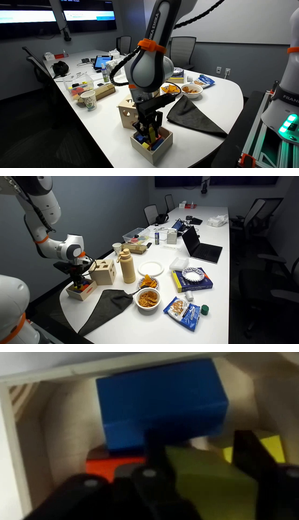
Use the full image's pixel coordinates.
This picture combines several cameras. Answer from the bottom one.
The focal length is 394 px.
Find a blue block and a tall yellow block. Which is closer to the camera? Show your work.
Blue block: pixel (161, 398), depth ≈ 18.8 cm
Tall yellow block: pixel (219, 493), depth ≈ 13.7 cm
Depths: 13.7 < 18.8
Closer to the camera: tall yellow block
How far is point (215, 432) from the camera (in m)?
0.202
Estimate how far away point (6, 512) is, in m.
0.227
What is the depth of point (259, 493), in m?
0.138
